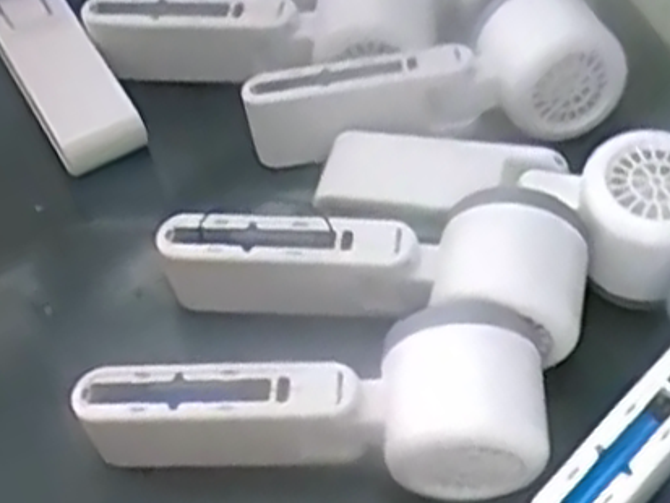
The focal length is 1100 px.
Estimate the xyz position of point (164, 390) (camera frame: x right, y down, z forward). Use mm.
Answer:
(-61, 50, 400)

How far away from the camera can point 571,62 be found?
0.467m

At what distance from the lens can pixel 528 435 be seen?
384mm

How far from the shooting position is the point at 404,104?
482 millimetres

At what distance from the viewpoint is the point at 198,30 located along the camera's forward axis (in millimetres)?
509

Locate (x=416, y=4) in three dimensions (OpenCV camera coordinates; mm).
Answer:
(39, -118, 519)

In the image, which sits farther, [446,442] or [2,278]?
[2,278]

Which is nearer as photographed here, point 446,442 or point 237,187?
point 446,442

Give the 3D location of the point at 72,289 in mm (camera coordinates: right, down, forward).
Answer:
(-112, 16, 476)

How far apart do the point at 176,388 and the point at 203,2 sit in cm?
19.7

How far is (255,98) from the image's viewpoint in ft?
1.580

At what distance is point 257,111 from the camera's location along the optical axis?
487mm

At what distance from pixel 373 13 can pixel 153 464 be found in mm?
230

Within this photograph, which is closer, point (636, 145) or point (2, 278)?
point (636, 145)

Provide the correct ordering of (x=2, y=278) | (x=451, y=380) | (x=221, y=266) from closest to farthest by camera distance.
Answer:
(x=451, y=380)
(x=221, y=266)
(x=2, y=278)

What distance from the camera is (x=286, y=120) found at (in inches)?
19.30

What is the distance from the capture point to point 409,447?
37.4 centimetres

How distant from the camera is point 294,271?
17.02 inches

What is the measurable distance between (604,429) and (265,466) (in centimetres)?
12.5

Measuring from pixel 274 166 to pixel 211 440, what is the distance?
0.149 m

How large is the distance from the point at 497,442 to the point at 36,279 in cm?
21.8

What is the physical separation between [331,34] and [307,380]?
0.182m

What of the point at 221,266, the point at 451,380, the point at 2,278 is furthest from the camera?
the point at 2,278
